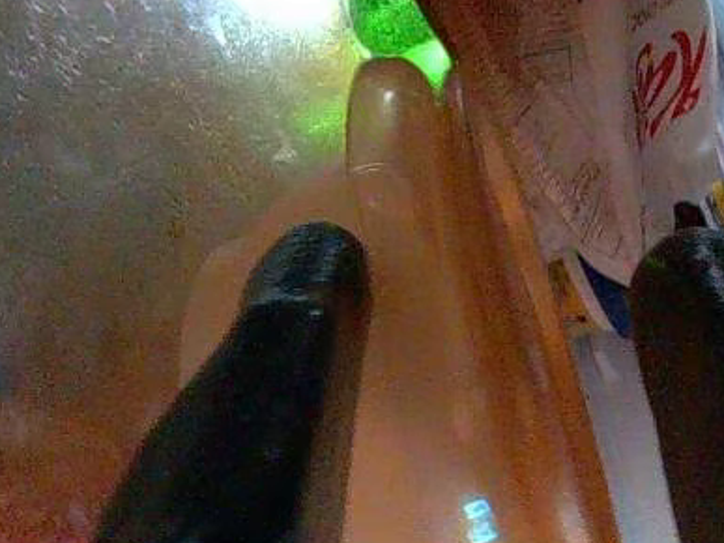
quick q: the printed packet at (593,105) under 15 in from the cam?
Yes
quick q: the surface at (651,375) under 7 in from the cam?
Yes
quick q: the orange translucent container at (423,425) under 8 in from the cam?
Yes
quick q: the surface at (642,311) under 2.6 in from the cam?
No
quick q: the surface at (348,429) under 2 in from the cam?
No
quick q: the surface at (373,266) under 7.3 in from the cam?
Yes
